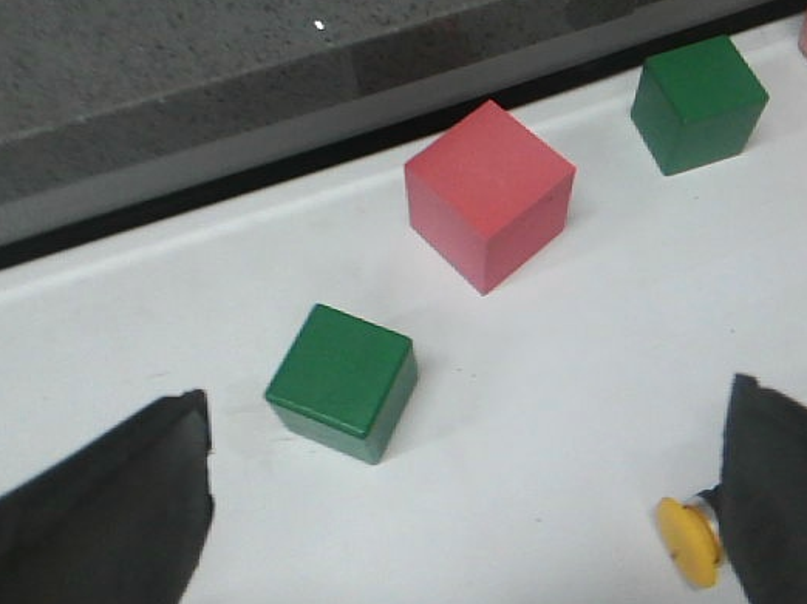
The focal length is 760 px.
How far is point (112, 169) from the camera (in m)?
0.367
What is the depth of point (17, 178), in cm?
35.1
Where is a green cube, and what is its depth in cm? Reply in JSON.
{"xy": [699, 105], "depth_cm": 39.0}
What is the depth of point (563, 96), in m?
0.458
